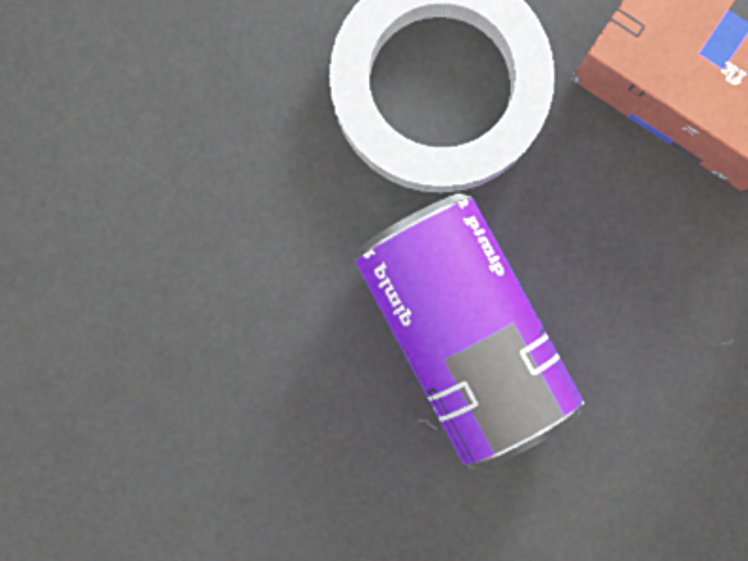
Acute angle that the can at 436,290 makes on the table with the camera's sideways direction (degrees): 62°
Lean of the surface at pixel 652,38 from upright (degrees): 90°
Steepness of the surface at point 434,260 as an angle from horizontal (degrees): 1°
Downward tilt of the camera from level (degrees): 86°
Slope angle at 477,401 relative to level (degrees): 26°
